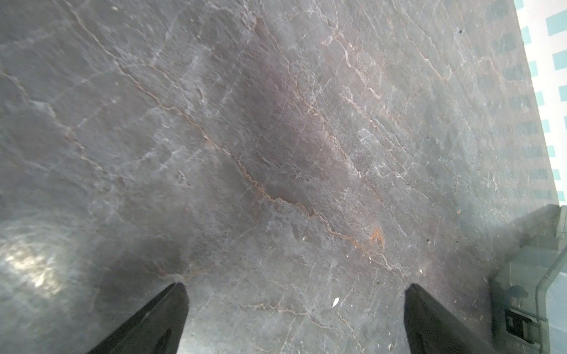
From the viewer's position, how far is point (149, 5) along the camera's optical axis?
0.10 m

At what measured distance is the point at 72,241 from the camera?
0.308ft

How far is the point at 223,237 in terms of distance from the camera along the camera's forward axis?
0.12m

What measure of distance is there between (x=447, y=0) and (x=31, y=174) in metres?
0.37

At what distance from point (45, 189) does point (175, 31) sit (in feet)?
0.28

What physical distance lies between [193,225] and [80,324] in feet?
0.18

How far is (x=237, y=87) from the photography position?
125mm

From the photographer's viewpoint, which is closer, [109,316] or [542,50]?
[109,316]

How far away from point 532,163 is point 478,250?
0.806 feet

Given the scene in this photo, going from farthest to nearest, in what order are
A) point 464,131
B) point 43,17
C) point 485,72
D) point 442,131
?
point 485,72 → point 464,131 → point 442,131 → point 43,17

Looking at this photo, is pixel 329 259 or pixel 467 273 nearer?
pixel 329 259

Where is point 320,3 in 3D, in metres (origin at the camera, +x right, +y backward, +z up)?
(0.027, -0.152, 0.115)

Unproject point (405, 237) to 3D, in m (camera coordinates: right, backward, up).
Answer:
(0.111, -0.196, -0.052)

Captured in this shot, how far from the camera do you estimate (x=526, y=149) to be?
0.35m

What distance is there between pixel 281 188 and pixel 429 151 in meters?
0.17

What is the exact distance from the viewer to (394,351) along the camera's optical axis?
0.19 metres

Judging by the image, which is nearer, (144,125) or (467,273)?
(144,125)

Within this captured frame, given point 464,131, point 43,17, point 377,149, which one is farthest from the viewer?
point 464,131

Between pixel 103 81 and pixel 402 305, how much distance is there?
255mm

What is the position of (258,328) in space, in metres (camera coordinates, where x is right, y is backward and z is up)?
(-0.014, -0.131, -0.083)

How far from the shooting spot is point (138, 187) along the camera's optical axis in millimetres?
104

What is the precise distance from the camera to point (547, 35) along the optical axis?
35.0 cm

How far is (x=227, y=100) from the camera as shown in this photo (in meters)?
0.12
